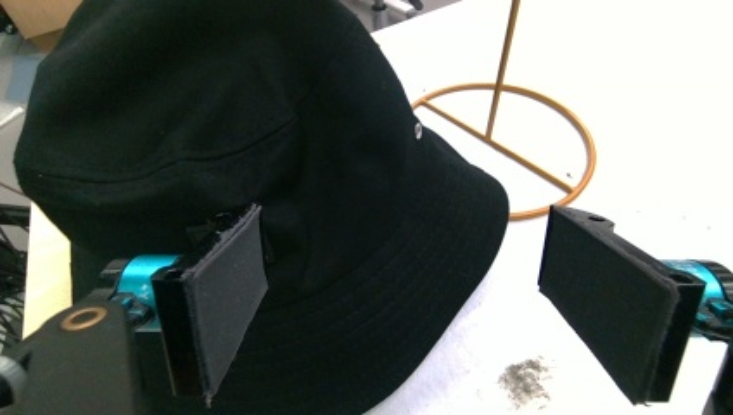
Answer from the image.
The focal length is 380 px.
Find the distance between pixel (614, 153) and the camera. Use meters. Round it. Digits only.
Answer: 0.29
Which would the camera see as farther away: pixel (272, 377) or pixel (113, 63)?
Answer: pixel (272, 377)
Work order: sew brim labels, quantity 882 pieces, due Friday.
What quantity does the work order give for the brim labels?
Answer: The work order gives a quantity of 882 pieces.
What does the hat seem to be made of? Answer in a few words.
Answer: Woven fabric, perhaps cotton
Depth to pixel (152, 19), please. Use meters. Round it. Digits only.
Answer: 0.14
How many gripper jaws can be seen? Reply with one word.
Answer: Two
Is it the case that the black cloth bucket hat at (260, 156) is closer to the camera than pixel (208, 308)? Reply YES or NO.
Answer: NO
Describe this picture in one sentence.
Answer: A black bucket hat is near the open jaws of a gripper, with a thin golden-brown stand on the white table behind it.
